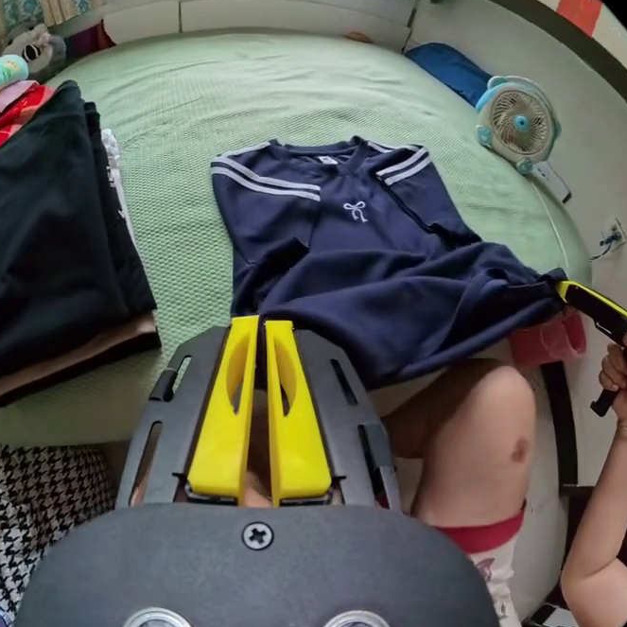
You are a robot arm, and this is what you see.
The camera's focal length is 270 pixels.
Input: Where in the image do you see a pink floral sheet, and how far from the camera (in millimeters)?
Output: Pink floral sheet not visible
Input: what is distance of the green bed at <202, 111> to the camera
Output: 514 millimetres
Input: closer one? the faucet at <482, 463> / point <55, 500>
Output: Faucet not found
